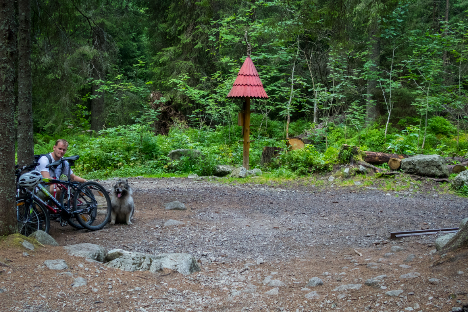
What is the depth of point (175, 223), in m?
6.008
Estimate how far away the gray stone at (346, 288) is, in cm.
329.3
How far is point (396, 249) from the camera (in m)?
4.459
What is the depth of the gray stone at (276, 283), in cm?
365.4
